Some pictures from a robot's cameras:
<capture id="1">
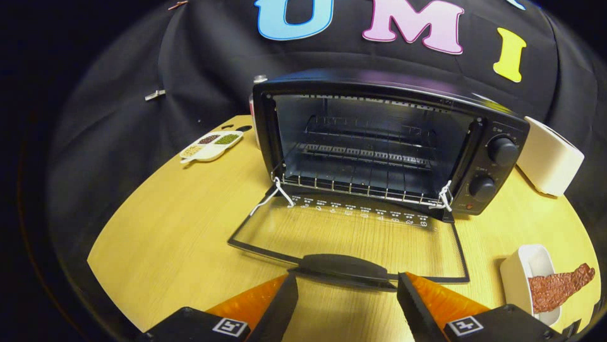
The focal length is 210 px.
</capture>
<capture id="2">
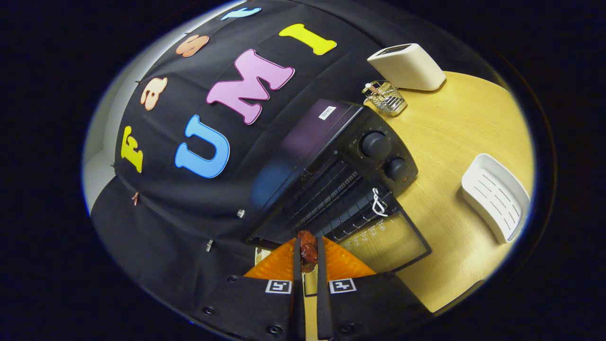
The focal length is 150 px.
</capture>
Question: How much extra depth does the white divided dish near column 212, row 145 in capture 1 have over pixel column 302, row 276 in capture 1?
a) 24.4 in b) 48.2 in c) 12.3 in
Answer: c

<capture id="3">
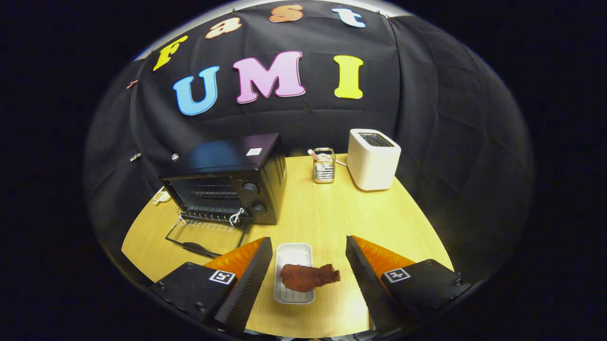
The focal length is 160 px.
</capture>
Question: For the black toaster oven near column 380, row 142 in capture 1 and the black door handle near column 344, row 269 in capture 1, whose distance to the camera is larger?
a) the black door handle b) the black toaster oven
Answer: b

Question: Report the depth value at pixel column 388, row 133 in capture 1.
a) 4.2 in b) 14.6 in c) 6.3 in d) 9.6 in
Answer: b

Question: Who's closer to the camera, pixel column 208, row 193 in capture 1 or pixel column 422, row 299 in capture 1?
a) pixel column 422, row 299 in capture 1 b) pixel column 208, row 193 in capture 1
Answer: a

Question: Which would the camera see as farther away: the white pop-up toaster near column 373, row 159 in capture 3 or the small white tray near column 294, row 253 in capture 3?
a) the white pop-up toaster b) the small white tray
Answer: a

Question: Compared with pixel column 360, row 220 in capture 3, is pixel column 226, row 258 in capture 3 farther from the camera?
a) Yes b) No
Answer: b

